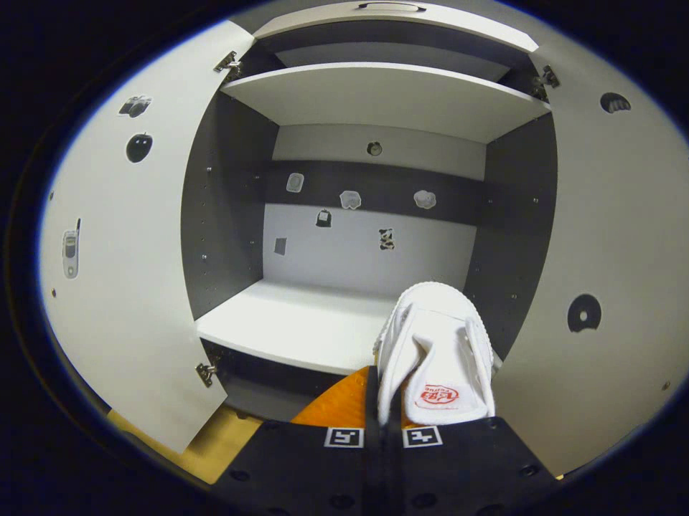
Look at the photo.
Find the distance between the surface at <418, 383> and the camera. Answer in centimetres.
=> about 9.4 cm
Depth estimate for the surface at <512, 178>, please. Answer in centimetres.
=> about 29.0 cm
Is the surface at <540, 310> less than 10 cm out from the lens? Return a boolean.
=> false
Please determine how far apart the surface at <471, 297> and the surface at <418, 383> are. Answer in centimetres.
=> about 40.7 cm
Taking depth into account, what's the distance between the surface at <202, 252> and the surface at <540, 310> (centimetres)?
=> about 48.0 cm
